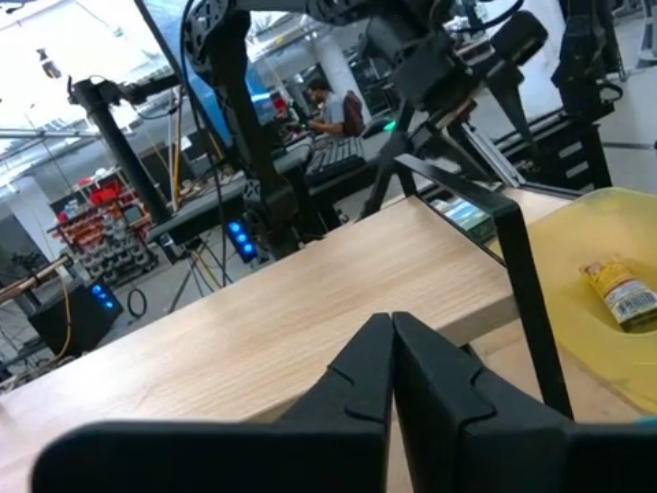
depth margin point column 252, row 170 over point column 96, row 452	65.9 centimeters
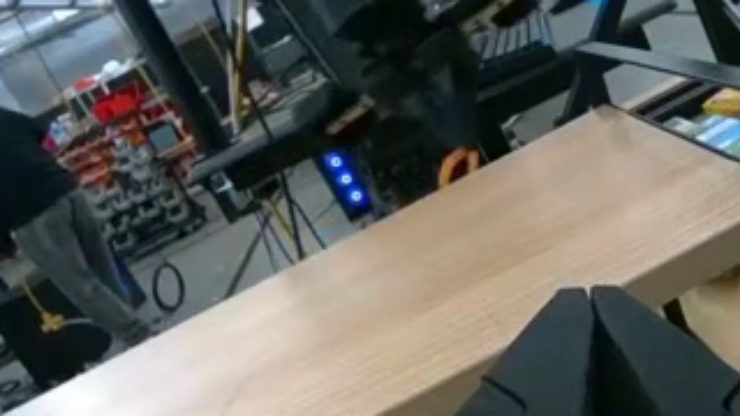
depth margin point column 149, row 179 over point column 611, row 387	440.9 centimeters
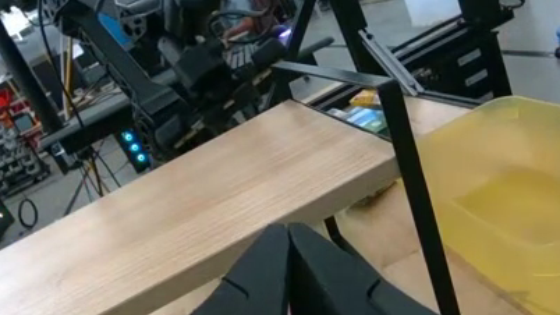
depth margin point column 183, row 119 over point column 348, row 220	9.7 centimeters
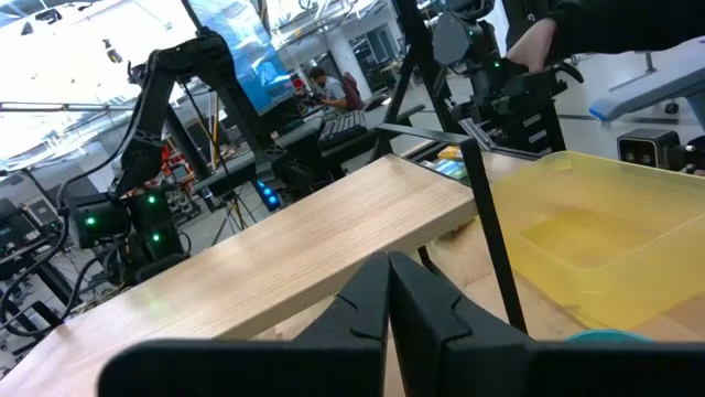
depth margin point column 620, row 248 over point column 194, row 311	8.8 centimeters
